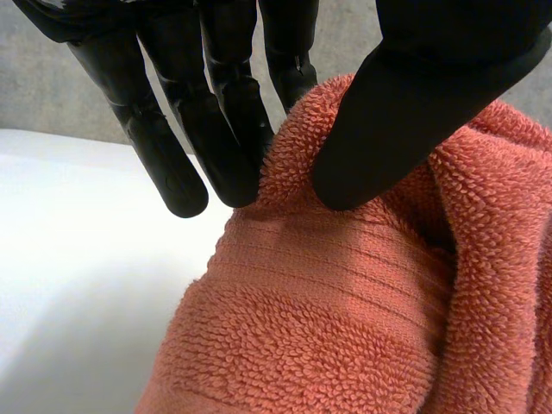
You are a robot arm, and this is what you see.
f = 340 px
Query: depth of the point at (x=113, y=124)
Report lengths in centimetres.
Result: 64.5
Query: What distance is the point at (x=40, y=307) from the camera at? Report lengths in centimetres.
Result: 22.8
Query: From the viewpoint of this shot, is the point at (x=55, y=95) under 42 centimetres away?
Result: no
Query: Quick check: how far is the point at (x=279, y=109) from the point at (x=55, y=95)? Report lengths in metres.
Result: 0.414
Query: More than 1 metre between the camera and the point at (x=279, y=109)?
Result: no
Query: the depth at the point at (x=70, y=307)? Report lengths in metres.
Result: 0.234
